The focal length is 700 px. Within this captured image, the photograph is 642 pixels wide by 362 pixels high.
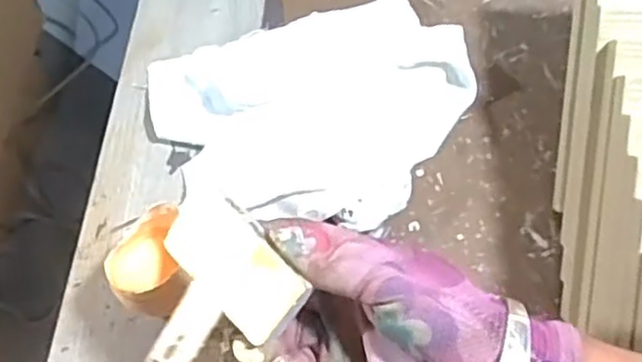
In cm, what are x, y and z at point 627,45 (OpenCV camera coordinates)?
(17.4, -7.8, 40.9)

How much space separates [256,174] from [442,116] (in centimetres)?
14.5

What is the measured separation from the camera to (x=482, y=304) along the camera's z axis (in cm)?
29.0

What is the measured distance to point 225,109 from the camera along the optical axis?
523mm

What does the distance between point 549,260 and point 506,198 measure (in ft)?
0.175

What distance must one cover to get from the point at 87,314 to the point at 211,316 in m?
0.195

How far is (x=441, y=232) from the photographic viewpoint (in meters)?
0.494

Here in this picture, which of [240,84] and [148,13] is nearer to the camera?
[240,84]

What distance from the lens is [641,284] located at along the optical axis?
0.362 metres

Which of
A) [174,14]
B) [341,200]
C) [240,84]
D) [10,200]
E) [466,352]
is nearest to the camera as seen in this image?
[466,352]

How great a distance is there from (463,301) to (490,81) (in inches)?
11.87

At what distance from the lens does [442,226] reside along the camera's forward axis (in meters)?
0.496

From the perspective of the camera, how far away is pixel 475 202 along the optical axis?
50.4 centimetres

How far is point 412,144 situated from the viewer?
51.0 cm

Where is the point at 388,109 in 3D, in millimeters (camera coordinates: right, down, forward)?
(48, -51, 510)

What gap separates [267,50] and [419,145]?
142mm

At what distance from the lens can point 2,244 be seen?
1.456 metres

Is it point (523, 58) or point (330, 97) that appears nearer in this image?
point (330, 97)

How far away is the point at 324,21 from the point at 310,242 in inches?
11.51

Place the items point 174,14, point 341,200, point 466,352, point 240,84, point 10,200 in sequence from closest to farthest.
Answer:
point 466,352 < point 341,200 < point 240,84 < point 174,14 < point 10,200

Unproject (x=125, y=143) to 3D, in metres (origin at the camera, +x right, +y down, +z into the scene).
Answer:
(-0.151, -0.029, 0.537)

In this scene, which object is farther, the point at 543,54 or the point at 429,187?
the point at 543,54

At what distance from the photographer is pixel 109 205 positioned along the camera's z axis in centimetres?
51.3
